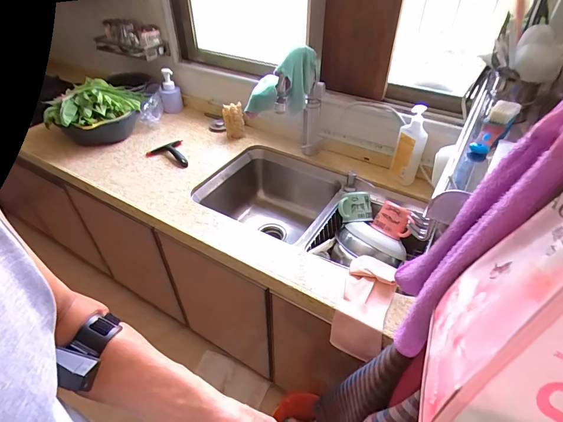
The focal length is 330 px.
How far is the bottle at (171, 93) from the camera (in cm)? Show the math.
Edge pixels: (164, 67), (174, 113)
Actual size ≈ 20.0 cm
Size in pixels = √((174 − 164)² + (113 − 67)²) = 47 px
Depth = focal length × actual size / size in pixels = 330 × 20.0 / 47 = 140.4 cm
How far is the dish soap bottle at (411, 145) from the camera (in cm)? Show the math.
Edge pixels: (422, 104), (399, 182)
Actual size ≈ 23.7 cm
Size in pixels = √((422 − 399)² + (182 − 104)²) = 81 px
Depth = focal length × actual size / size in pixels = 330 × 23.7 / 81 = 96.6 cm
